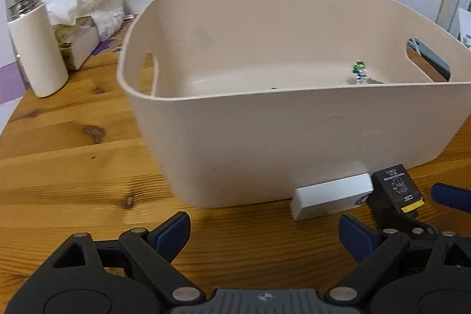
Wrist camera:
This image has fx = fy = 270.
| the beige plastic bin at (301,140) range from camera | 15cm |
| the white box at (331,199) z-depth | 19cm |
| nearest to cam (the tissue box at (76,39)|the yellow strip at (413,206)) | the yellow strip |
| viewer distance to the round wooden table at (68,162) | 23cm |
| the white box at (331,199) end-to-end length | 7cm |
